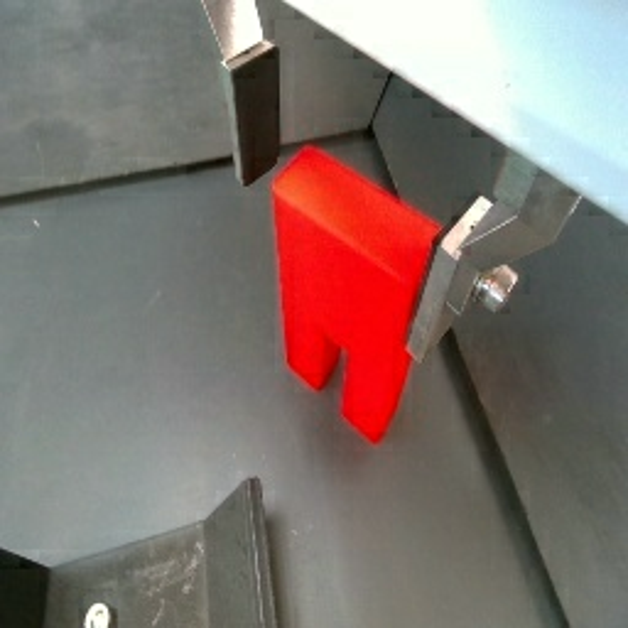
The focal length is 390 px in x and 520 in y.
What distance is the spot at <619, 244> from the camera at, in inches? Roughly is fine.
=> Roughly 7 inches.
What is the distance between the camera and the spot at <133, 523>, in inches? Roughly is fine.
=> The depth is 7 inches.
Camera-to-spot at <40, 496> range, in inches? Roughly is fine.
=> Approximately 8 inches.
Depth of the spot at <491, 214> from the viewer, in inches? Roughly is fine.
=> About 4 inches.
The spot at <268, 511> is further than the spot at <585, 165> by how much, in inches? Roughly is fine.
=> About 5 inches.
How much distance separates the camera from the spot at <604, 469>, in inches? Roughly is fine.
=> About 6 inches.
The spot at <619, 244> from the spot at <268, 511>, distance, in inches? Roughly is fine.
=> That's roughly 7 inches.
